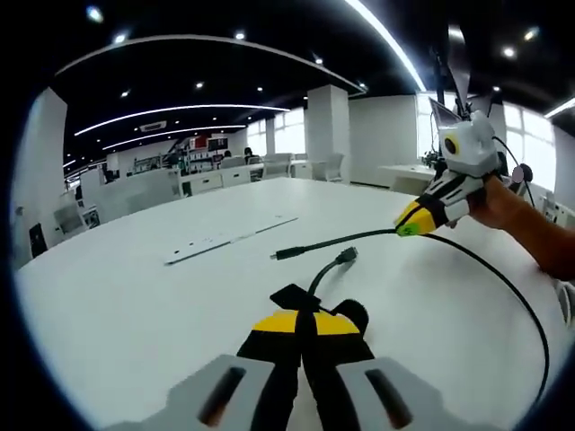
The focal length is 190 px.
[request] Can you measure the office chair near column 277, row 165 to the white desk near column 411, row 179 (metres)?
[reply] About 1.705 metres.
